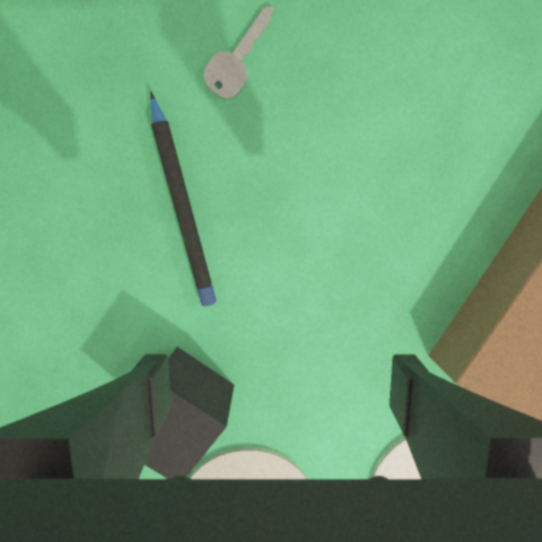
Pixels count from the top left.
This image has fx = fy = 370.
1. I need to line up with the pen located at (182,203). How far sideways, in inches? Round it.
2 inches left
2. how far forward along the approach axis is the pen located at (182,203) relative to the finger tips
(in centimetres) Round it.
8 centimetres
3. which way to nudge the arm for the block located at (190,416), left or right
Left
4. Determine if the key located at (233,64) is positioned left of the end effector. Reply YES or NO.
YES
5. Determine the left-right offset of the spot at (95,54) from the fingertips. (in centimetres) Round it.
9 centimetres left
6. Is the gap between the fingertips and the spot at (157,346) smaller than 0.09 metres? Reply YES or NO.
NO
